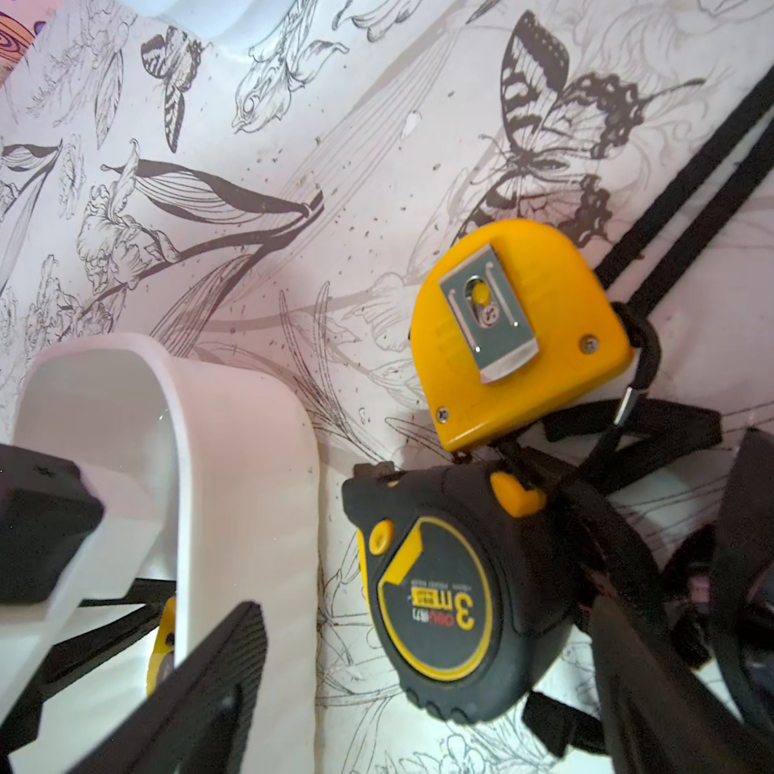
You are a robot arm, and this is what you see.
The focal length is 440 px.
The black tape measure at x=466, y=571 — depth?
0.112 m
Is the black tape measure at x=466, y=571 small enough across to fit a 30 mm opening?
no
